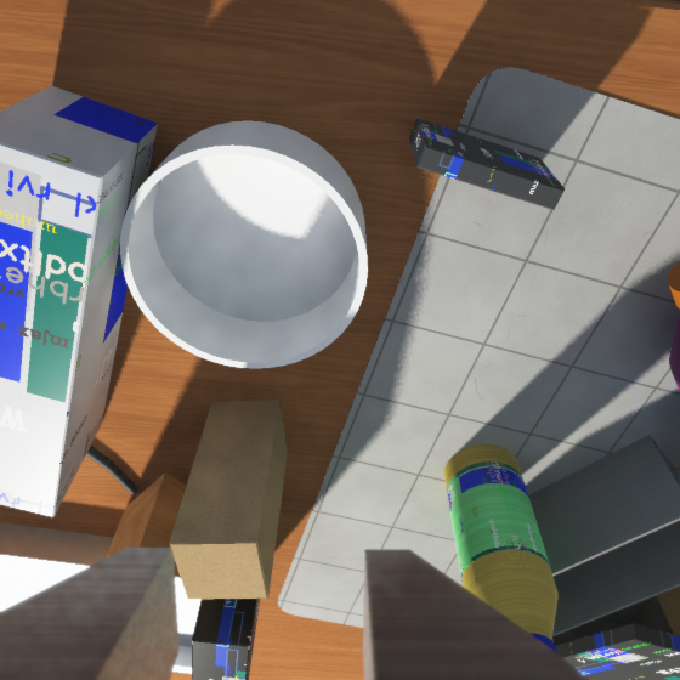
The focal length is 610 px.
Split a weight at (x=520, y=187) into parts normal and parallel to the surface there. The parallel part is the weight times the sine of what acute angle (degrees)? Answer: 0
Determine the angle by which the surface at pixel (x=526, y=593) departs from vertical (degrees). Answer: 22
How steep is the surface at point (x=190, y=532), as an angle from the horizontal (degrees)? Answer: 90
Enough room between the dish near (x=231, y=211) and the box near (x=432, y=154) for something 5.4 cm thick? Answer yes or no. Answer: No
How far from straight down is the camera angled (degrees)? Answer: 34
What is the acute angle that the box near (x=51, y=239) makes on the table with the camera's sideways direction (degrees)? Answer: 70
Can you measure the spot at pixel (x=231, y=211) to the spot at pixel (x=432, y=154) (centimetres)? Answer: 10.5
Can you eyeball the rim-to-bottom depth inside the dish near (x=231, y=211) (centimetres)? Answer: 3.7
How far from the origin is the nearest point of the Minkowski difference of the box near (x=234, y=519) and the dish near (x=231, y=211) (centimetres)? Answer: 5.1
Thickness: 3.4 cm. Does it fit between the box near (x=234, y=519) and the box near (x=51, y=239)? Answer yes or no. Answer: Yes
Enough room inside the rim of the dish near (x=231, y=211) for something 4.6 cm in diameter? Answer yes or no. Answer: Yes
